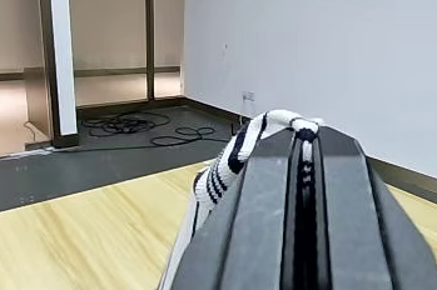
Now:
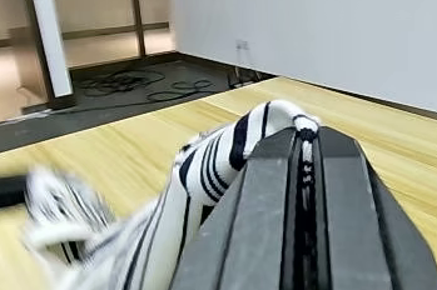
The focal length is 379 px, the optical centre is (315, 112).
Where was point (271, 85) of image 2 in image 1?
hidden
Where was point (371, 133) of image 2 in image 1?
hidden
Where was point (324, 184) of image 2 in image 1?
on the gripper
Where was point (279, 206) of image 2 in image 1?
on the gripper
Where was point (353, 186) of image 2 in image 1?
on the gripper
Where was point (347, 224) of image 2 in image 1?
on the gripper
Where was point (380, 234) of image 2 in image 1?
on the gripper
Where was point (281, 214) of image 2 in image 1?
on the gripper
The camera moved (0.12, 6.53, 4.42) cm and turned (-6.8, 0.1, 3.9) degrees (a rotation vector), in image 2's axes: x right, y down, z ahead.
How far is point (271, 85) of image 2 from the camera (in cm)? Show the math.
In image 1: hidden, so can't triangulate
Depth ≈ 107.6 cm
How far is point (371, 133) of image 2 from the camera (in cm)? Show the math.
In image 1: hidden, so can't triangulate
Depth ≈ 79.7 cm
